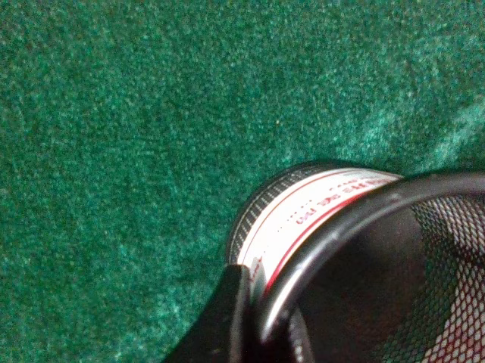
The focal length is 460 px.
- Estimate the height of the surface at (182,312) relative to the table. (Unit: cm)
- 0.0 centimetres
